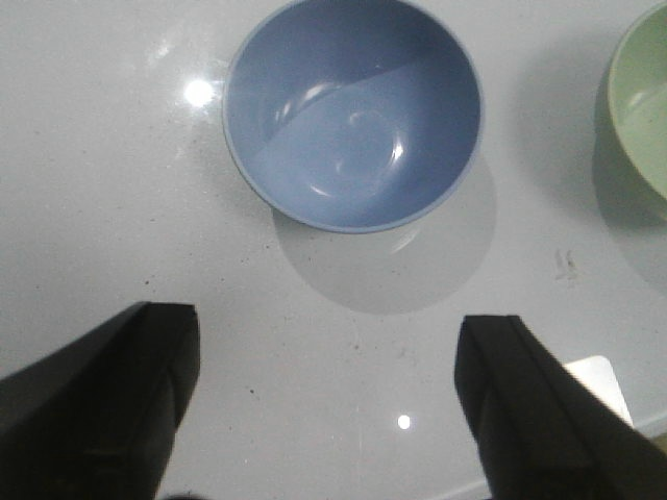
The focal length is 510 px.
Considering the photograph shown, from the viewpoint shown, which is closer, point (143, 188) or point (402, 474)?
point (402, 474)

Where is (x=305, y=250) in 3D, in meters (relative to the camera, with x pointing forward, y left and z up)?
(0.304, 0.017, -0.014)

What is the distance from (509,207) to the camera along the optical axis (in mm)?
309

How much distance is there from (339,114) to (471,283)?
5.17 inches

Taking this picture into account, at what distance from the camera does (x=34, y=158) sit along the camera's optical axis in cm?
31.7

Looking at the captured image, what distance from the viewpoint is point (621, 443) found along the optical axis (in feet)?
0.240

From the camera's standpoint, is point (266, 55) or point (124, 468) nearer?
point (124, 468)

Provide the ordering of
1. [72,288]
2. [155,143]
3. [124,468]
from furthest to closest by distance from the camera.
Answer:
[155,143] → [72,288] → [124,468]

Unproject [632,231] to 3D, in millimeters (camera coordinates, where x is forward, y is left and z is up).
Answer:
(305, -176, -3)

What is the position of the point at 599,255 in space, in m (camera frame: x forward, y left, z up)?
(0.302, -0.155, -0.017)

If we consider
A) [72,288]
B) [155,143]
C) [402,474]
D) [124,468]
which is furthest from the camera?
[155,143]

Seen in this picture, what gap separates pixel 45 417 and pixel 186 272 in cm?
23.5

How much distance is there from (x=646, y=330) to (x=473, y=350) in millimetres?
247

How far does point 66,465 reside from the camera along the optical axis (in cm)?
7.2

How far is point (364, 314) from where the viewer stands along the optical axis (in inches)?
11.63

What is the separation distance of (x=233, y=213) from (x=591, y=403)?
0.252 metres

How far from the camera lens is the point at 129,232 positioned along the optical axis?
306 millimetres

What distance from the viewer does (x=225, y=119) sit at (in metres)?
0.258

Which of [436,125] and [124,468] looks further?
[436,125]

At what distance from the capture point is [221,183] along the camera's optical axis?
1.027 feet

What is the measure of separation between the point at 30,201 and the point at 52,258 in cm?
3.9

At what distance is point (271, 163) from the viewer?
1.017 ft

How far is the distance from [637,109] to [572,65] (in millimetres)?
48
